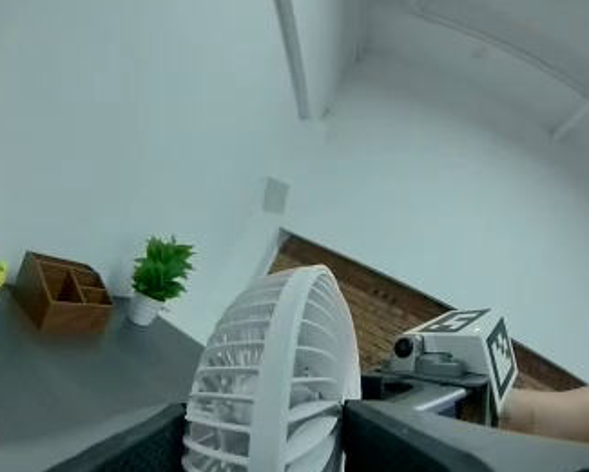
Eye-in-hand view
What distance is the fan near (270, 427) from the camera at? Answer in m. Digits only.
0.056

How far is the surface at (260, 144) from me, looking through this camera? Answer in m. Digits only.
1.398

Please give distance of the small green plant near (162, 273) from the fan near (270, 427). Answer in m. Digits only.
0.776

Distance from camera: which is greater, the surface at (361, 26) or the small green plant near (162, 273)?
surface at (361, 26)

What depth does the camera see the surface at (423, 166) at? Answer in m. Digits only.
1.718

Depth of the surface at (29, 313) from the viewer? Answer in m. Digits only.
0.401

